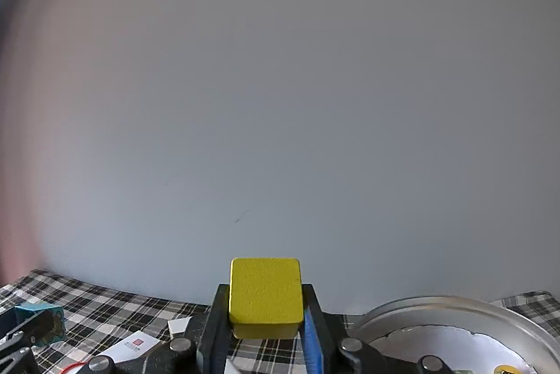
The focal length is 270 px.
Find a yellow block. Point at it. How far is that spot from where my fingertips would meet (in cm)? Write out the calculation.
Where the fingertips would meet: at (264, 297), depth ≈ 12.9 cm
Yellow block: at (265, 287), depth ≈ 10.4 cm
Ahead = object depth - fingertip depth = 10.4 - 12.9 = -2.5 cm
Right of the fingertips ≈ 0.0 cm
Down from the fingertips ≈ -1.1 cm
Distance = sqrt(ahead^2 + right^2 + down^2) = sqrt((-2.5)^2 + 0.0^2 + (-1.1)^2) = 2.7 cm
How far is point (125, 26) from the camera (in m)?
0.33
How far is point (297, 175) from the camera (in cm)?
35.2
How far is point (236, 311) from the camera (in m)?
0.10
